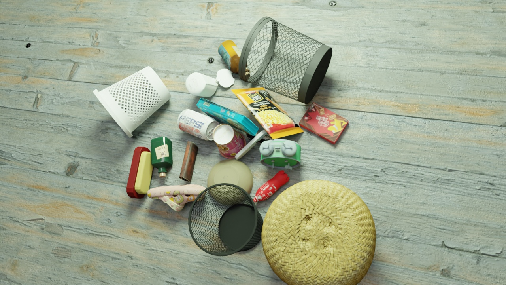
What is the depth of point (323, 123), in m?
1.153
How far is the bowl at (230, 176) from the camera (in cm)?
115.4
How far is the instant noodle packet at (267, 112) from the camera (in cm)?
116.2
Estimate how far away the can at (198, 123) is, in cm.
121.0
